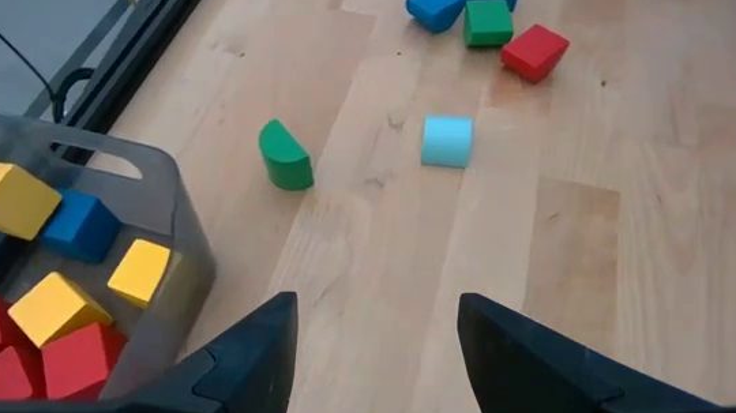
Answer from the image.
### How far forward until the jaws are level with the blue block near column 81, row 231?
13.9cm

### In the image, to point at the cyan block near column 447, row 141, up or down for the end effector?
up

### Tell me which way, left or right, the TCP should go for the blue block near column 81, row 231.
left

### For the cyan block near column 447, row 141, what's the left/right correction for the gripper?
5.9cm right

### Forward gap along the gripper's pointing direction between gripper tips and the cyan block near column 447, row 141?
18.7cm

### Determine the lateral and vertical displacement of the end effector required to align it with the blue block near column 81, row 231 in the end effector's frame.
15.6cm left, 2.3cm down

